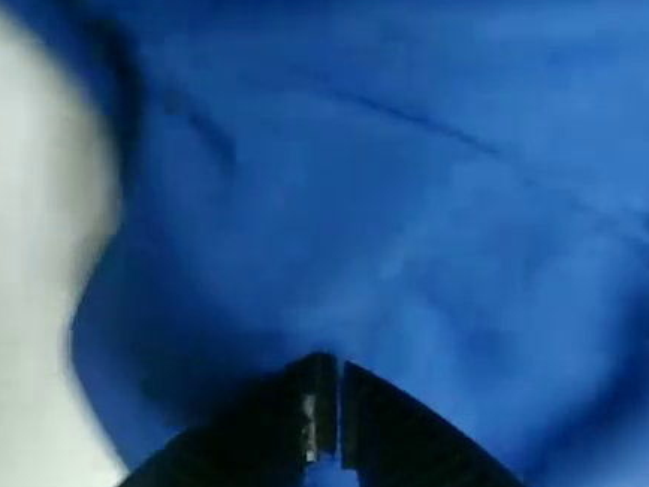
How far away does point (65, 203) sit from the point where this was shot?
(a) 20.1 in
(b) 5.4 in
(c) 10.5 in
b
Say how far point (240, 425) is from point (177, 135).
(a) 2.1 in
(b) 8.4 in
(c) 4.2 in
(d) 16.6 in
a
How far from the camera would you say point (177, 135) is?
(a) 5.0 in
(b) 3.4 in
a
